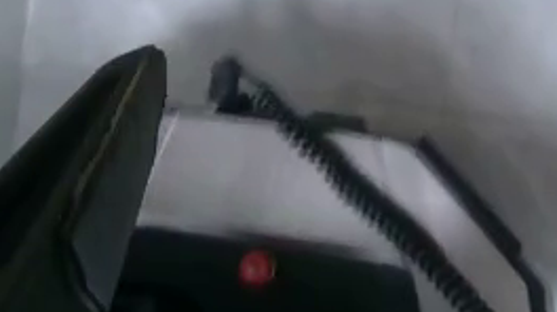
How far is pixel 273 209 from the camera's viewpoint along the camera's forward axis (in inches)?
22.63

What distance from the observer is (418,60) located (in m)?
0.752

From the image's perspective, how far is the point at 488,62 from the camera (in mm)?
722

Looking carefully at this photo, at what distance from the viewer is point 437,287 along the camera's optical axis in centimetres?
52.6

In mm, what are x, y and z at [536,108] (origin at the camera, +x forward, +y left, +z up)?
(706, -275, 49)

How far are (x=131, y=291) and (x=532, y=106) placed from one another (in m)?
0.433

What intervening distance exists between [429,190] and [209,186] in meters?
0.184

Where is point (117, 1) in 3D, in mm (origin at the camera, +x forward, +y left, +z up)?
(884, 198, 195)

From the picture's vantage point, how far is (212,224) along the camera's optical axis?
23.53 inches

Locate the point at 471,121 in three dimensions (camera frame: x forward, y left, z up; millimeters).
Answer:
(736, -211, 37)

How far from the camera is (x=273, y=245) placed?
1.897 ft

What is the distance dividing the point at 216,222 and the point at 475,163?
11.94 inches

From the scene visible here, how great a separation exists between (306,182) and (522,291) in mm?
187

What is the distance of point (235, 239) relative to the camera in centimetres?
59.1

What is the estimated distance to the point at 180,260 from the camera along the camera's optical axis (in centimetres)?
61.2

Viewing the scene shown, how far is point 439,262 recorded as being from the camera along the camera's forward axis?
1.719 ft
